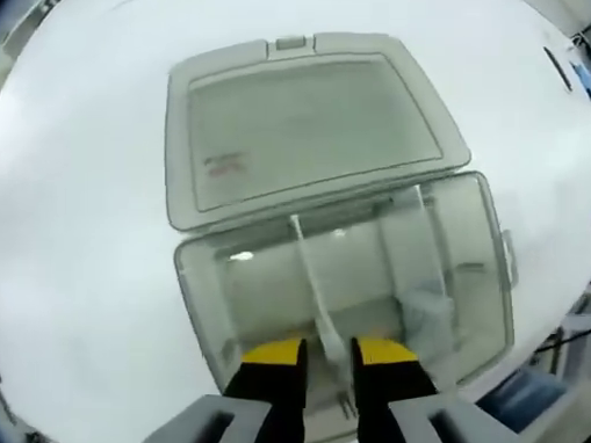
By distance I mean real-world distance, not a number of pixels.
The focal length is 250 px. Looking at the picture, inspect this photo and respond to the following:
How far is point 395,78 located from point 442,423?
192 mm

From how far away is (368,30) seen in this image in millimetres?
173

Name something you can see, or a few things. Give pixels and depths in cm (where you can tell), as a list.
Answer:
- organizer box (471,310): 13.1 cm
- clear divider (317,283)

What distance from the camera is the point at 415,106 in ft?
0.46

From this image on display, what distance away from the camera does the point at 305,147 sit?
13.5cm

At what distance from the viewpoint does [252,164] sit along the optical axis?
5.00 inches

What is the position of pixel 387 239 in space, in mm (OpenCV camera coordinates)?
(57, 11, 146)

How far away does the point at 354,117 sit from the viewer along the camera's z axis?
0.14 meters

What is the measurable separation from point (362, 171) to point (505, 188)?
14.7cm

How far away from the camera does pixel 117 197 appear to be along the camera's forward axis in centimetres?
14.3

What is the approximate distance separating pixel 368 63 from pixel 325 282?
0.16 meters

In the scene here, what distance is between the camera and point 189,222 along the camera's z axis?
109mm

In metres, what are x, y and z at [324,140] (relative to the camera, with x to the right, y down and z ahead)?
(0.016, -0.047, 0.137)

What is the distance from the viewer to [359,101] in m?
0.14

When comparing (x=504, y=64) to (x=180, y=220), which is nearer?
(x=180, y=220)

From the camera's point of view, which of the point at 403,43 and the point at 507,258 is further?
the point at 403,43

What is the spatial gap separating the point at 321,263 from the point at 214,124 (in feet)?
0.34

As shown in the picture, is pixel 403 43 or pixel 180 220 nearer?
pixel 180 220
